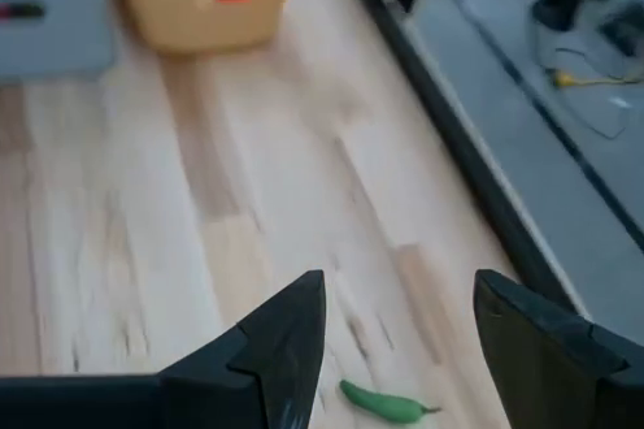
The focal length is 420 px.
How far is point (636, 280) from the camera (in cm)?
157.6
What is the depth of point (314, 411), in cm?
25.3
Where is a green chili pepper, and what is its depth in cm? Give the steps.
Pixel: (397, 410)
Edges: (343, 393), (423, 417)
Apparent span = sqrt((423 - 343)^2 + (417 - 393)^2) = 84 px
True span: about 5.1 cm
Distance from the camera = focal length * true span / apparent span = 420 * 5.1 / 84 = 25.5 cm
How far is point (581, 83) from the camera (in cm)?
215.1
